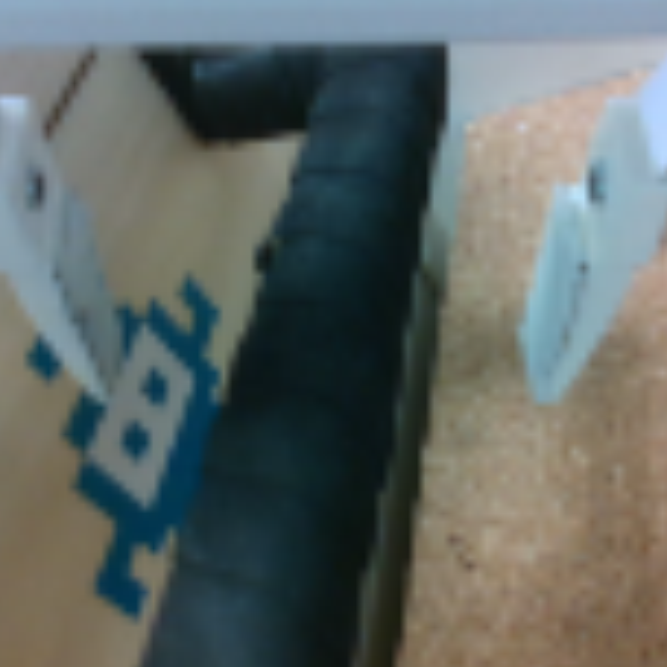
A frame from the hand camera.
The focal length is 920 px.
**What distance separates the point at (311,223) from the camera? I need it in inches. Format: JSON**
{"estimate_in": 7.1}

**Am I right that the point at (346,100) is closer to the camera than the point at (171,504), or not? Format: JSON**
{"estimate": true}

**Determine whether the point at (408,381) is located at a distance greater than 8 inches from the camera. Format: JSON**
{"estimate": true}

**Work out how far the point at (311,206) is from the camera's viewpoint. I need it in inches. Format: JSON**
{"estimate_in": 7.3}

